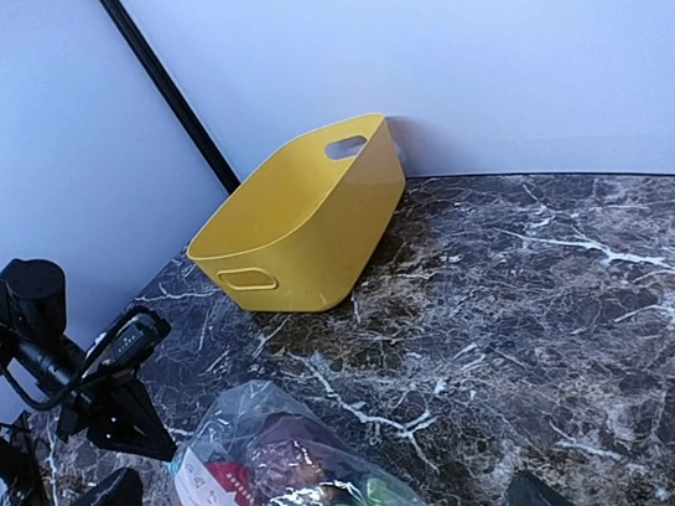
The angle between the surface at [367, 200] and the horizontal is 84°.
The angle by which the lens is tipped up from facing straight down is 60°.
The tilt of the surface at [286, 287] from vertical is 9°.
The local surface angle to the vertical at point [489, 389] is 90°.
